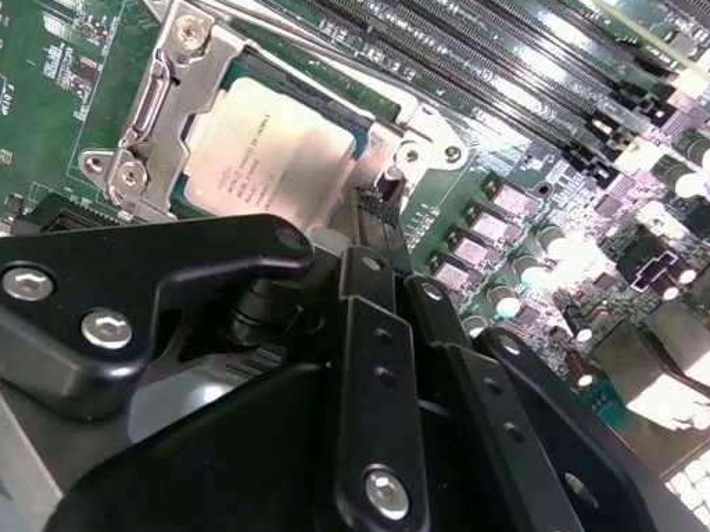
Camera distance of the point at (362,333)? Roughly 0.094 meters from the viewpoint.
Estimate the extra distance from the camera to the point at (469,222) compared with the point at (694,97). Estimated 0.032 meters.
I want to know how far the point at (694,97) is from the cpu cover at pixel (180,79). It comes to 0.134 meters.
